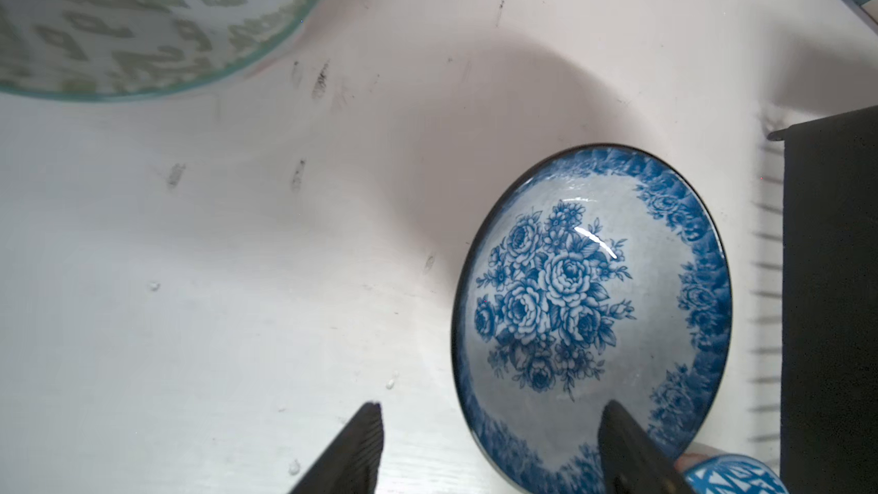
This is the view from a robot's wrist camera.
**Question:** With pixel x increasing to the right, is the blue-white bowl at [591, 309]'s x-coordinate minus the image centre's x positive or negative?
**Answer:** positive

**Question:** If the camera swivels sideways, in which direction, left or right, does the blue-white bowl at [591, 309] get centred before it is lost?
**Answer:** right

